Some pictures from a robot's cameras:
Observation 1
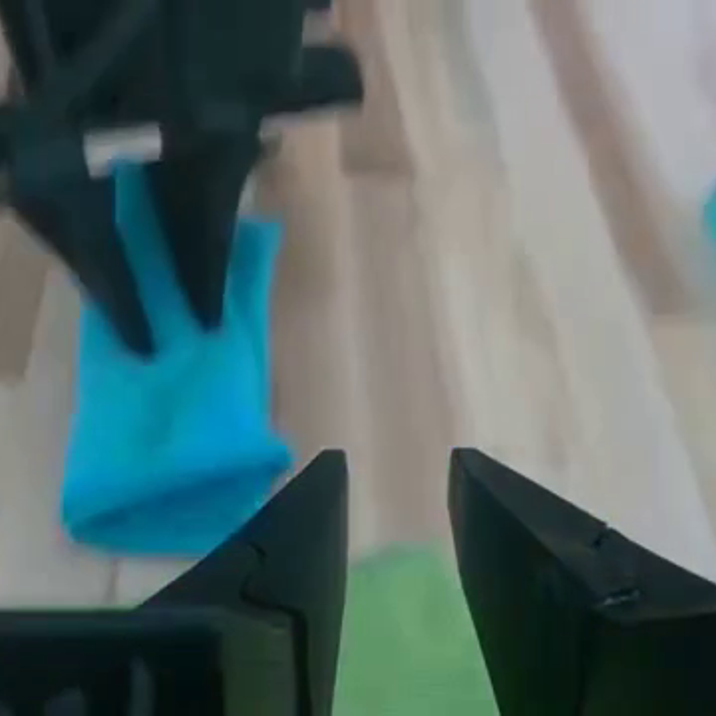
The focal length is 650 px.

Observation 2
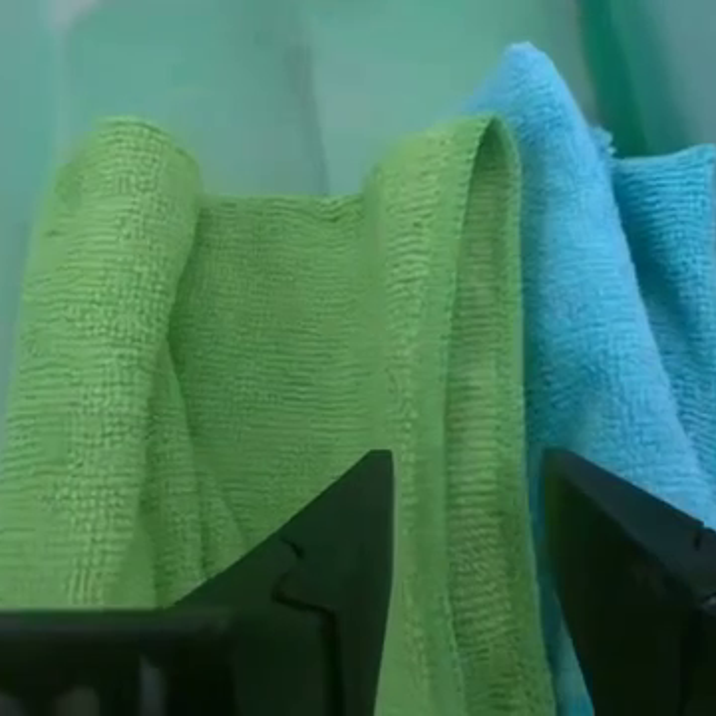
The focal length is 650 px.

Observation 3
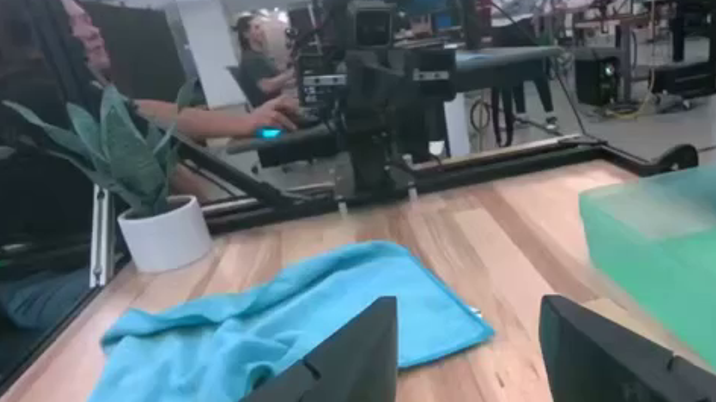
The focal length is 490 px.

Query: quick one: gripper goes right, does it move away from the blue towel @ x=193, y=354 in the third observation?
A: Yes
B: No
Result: A
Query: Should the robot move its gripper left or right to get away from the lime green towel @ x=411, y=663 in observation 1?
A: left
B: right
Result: A
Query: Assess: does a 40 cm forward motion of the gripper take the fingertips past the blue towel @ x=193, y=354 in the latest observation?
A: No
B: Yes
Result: B
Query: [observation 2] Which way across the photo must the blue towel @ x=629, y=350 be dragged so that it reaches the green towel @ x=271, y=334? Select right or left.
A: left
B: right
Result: A
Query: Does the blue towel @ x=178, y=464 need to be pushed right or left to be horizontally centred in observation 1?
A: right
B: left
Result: A
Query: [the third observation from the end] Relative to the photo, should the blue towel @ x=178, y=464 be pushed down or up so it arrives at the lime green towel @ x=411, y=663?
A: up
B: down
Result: B
